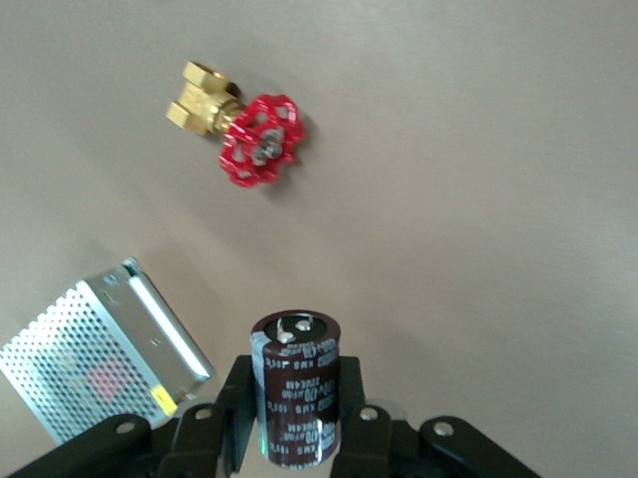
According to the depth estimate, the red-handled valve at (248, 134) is 20.1 cm from the camera.
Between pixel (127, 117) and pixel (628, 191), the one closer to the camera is pixel (628, 191).
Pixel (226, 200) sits 26.4 cm from the camera.
